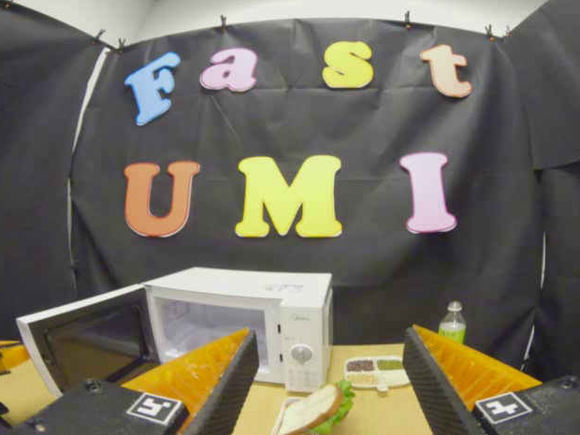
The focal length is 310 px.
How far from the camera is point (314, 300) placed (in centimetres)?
55.6

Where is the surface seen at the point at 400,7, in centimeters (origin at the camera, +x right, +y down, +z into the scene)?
(51.3, -119.8, 106.9)

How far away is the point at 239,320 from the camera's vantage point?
83.6 centimetres

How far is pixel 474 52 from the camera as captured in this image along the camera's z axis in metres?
0.939

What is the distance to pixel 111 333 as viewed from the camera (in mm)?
511

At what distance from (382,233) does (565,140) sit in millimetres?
758

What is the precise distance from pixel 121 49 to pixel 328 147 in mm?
1057

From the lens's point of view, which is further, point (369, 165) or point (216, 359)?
point (369, 165)

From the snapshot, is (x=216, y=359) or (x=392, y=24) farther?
(x=392, y=24)

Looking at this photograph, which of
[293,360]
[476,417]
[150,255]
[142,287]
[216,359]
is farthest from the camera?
[150,255]

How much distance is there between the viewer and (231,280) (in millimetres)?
744

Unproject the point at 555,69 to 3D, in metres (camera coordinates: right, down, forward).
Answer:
(0.923, -0.609, 0.618)

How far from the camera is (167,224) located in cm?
100.9

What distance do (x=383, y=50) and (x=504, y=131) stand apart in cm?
61.9

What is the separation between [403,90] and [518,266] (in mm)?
857

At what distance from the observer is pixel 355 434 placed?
0.391 metres

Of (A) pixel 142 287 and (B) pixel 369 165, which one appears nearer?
(A) pixel 142 287

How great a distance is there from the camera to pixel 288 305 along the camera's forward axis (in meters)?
0.540

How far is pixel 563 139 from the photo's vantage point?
2.145 ft

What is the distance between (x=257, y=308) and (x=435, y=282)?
0.638 metres

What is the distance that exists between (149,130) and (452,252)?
1196 millimetres

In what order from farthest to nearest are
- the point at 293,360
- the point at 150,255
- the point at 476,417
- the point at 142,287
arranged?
the point at 150,255
the point at 142,287
the point at 293,360
the point at 476,417

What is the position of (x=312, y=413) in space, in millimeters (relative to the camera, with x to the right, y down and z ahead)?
(25, 339, 365)
